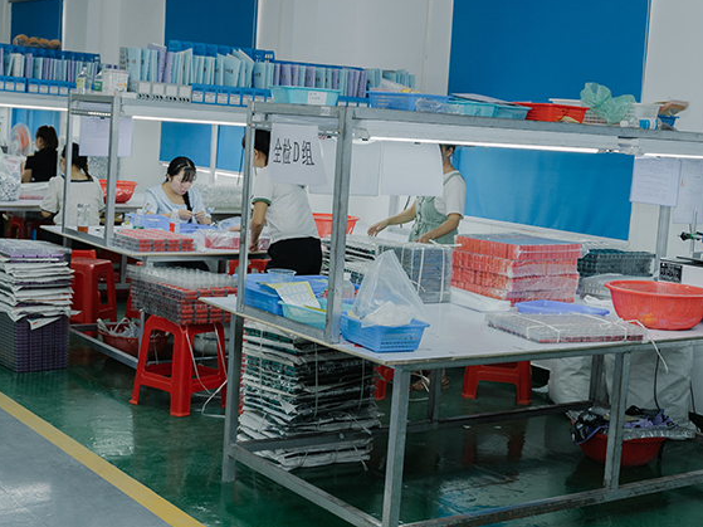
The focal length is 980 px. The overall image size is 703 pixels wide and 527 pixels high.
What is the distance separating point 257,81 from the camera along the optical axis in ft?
24.5

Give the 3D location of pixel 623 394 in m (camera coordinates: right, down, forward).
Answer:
(1.17, 0.56, 4.28)

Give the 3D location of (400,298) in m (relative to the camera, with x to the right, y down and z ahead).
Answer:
(0.18, 0.13, 3.67)

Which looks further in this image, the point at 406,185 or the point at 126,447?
the point at 126,447

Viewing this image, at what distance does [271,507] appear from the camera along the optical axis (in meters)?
4.16

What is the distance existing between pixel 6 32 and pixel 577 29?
10168 mm

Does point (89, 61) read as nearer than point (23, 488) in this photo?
No

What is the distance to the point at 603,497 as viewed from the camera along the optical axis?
4.13m

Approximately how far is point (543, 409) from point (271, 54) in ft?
13.1

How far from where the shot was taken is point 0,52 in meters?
8.52

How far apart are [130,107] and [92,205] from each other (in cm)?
94

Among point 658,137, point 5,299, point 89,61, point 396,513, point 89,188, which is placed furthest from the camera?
point 89,61

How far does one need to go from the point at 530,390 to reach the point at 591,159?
1.62 meters

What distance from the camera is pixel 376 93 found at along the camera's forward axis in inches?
157

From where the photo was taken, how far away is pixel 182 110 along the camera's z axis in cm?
608

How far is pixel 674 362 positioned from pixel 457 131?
2.52 m

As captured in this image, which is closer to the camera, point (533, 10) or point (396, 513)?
point (396, 513)

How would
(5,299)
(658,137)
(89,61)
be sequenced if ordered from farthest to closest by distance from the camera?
(89,61) → (5,299) → (658,137)

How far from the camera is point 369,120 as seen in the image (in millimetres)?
3492

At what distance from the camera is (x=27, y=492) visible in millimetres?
4055

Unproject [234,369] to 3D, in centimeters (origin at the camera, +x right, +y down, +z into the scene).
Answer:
(-52, 47, 435)

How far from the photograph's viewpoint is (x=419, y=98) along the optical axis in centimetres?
385

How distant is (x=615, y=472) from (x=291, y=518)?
1.40 m
